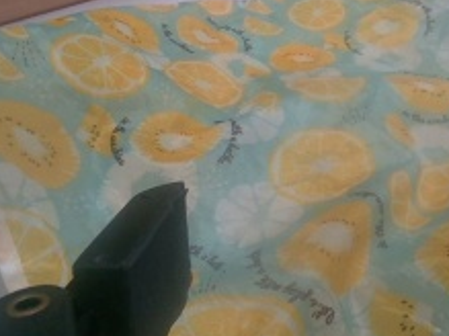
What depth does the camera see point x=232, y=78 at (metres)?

0.306 m.

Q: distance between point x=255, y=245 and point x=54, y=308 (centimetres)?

13.3 cm.

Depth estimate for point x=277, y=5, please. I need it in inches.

15.3 in.

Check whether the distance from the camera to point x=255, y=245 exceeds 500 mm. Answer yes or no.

No.

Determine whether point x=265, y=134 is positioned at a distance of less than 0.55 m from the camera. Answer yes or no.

Yes.

